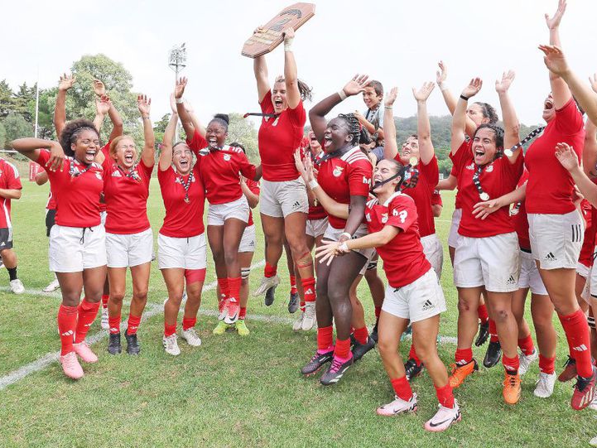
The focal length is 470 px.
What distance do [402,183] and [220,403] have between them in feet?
8.05

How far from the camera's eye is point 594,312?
3.23 metres

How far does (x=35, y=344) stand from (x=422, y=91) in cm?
512

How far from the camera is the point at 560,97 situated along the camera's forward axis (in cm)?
339

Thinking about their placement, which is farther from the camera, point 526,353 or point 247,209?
point 247,209

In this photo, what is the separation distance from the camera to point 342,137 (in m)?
4.71

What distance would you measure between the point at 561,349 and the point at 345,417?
286 centimetres

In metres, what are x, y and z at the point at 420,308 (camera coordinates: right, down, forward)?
(0.97, 0.67, 3.64)

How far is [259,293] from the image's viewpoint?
21.8 ft

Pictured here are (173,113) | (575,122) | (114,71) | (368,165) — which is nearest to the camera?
(575,122)

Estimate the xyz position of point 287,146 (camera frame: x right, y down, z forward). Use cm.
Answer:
(-12, -89, 534)

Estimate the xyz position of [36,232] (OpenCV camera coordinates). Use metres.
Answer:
(-7.43, 0.24, 13.97)

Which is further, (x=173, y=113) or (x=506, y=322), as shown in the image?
(x=173, y=113)

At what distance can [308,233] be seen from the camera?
6104 mm

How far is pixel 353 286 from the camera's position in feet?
16.0

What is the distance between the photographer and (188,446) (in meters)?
3.37

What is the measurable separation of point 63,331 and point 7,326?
2041mm

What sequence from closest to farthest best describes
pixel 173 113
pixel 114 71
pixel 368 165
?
pixel 368 165 → pixel 173 113 → pixel 114 71

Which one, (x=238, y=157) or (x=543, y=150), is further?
(x=238, y=157)

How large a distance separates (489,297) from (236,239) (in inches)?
121

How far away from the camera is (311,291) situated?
18.8 feet

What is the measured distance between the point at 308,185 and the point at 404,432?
8.29ft

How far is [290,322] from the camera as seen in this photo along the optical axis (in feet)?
20.6
